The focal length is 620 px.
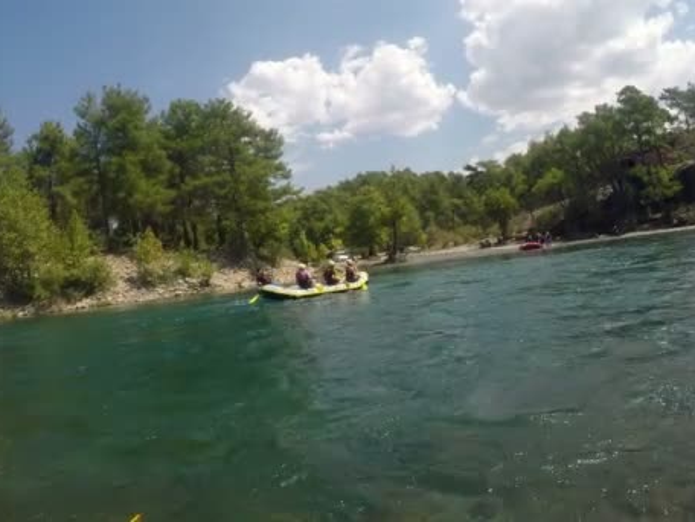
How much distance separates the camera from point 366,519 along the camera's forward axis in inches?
217

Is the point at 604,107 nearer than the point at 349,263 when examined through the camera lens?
No

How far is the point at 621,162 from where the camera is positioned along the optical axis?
6517cm

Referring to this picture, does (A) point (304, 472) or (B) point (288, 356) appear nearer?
(A) point (304, 472)

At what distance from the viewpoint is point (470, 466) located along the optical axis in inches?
253

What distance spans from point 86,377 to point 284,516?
9.50m

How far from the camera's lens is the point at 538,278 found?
77.8ft

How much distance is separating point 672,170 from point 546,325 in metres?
54.5

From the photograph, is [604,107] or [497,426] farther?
[604,107]

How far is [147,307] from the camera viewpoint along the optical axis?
31.4 metres

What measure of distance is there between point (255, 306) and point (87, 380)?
12688 millimetres

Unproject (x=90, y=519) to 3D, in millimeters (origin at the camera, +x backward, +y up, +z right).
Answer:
(-6005, -2538, -2524)

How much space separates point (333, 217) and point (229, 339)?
59.4 metres

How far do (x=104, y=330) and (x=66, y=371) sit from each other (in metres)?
8.28

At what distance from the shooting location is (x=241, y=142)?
46.1 meters

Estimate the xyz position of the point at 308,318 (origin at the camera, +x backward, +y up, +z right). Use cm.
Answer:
(-2027, -188, -128)

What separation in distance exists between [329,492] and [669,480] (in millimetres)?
3129

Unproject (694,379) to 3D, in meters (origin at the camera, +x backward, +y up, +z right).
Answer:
(-8.34, -1.57, 4.62)

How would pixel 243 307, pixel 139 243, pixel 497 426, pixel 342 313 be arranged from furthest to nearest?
pixel 139 243 > pixel 243 307 > pixel 342 313 > pixel 497 426

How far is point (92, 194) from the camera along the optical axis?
149 feet

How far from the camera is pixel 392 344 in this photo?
45.4 ft

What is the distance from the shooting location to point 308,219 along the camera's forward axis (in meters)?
79.1

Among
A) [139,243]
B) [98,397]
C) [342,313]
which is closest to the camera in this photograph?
[98,397]
